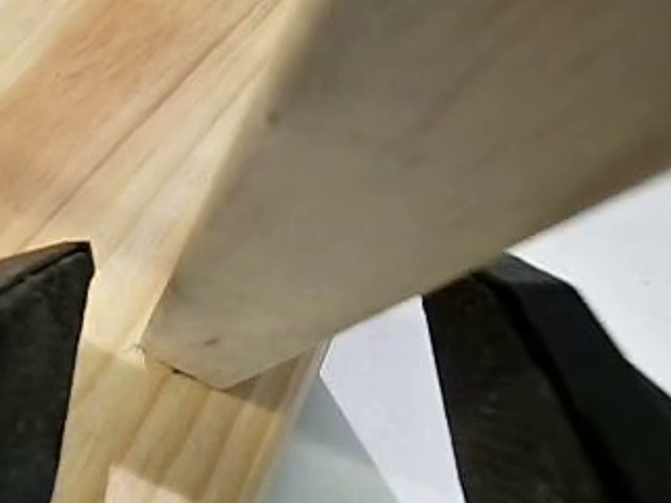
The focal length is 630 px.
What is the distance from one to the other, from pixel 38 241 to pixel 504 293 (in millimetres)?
114

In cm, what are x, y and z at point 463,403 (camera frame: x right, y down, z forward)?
(1.7, 2.1, 8.8)

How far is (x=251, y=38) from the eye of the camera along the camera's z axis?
198mm

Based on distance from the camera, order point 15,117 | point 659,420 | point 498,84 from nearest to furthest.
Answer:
1. point 498,84
2. point 659,420
3. point 15,117

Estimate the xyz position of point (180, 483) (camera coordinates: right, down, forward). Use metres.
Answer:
(-0.031, 0.046, 0.125)

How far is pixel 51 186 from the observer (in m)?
0.15

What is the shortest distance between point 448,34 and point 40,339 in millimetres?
68

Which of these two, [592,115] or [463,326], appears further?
[463,326]

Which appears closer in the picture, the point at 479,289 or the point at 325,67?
the point at 325,67

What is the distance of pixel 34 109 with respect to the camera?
168mm

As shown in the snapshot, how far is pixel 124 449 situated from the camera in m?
0.13

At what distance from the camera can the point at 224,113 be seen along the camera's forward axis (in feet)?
0.59

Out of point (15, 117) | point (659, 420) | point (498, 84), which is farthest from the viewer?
point (15, 117)

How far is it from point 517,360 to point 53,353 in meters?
0.06

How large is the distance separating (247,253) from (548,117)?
0.115 ft

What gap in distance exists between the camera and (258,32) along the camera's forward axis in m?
0.20

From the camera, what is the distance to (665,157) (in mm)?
46

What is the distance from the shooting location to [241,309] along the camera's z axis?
8.4 centimetres

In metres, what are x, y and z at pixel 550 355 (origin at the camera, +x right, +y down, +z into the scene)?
(0.023, 0.011, 0.069)

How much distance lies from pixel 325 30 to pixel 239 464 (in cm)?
10.7

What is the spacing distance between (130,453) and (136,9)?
140 mm

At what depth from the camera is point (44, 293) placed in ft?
0.28
